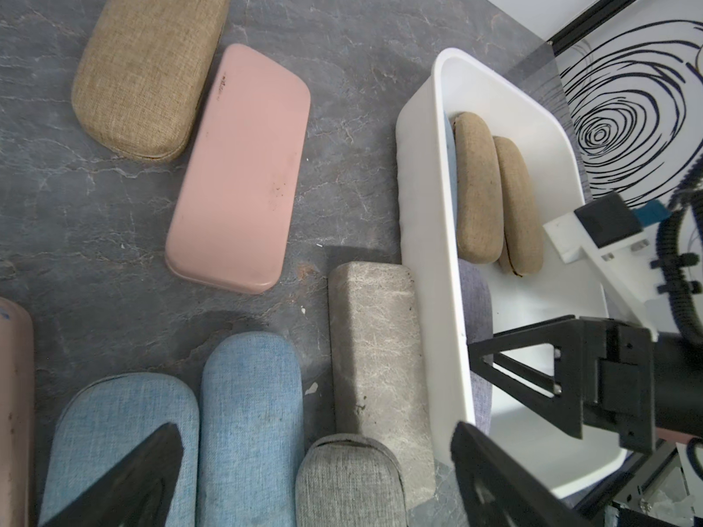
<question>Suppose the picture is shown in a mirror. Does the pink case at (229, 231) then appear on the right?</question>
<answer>yes</answer>
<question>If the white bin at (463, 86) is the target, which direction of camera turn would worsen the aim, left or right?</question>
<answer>left</answer>
